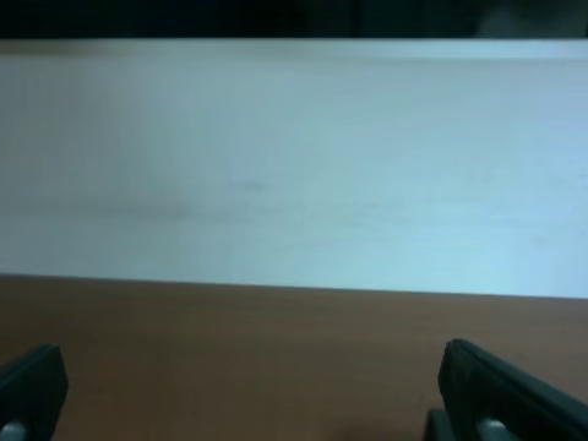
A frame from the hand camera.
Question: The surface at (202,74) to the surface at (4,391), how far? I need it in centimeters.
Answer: Approximately 55.5 centimeters.

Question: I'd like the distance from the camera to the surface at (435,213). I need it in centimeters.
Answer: Approximately 64.1 centimeters.

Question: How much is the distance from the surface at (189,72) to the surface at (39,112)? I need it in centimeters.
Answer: Approximately 23.9 centimeters.

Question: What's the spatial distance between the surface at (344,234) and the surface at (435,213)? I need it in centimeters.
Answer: Approximately 14.3 centimeters.

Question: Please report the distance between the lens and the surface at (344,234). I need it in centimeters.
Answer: Approximately 64.6 centimeters.

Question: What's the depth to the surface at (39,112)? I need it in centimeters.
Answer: Approximately 56.6 centimeters.

